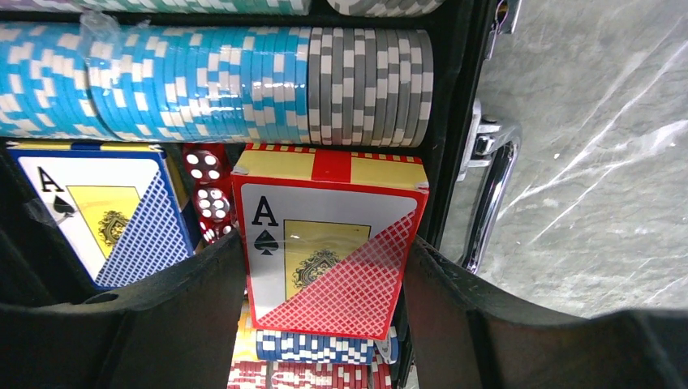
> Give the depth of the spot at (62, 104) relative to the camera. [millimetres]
Approximately 110mm.
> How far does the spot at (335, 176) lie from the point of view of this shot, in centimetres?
I'd say 11.5cm.
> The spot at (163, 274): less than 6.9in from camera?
yes
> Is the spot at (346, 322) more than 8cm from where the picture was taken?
yes
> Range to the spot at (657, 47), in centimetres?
Estimated at 13.9cm.
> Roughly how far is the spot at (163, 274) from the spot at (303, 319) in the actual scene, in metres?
It's about 0.081m.
